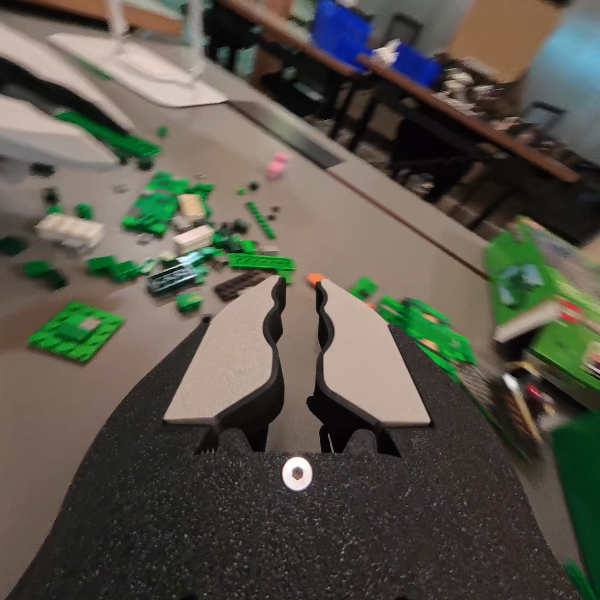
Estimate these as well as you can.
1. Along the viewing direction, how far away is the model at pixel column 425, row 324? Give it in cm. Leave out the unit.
17.4
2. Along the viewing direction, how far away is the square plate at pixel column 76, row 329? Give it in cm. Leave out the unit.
14.8
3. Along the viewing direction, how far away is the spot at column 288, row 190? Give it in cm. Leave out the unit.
36.4
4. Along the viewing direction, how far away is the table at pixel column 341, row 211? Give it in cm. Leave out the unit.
38.1
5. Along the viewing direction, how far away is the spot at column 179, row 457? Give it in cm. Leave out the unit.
5.5
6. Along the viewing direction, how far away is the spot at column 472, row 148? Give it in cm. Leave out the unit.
127.3
